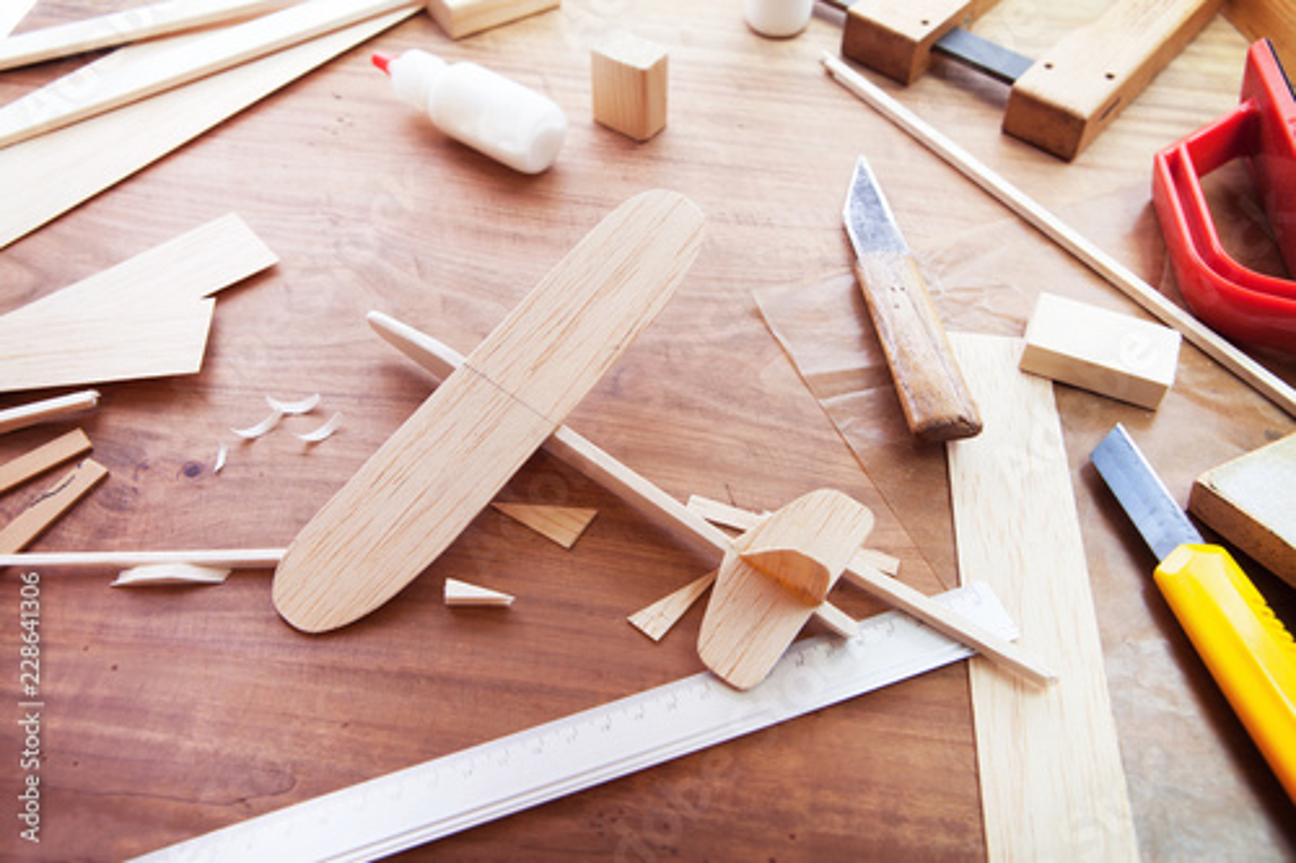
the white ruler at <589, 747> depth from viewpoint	18.1 inches
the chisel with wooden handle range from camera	21.9 inches
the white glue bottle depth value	24.8 inches
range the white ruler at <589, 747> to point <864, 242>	10.6 inches
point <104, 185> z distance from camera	24.9 inches
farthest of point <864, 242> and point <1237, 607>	Point <864, 242>
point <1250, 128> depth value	24.0 inches
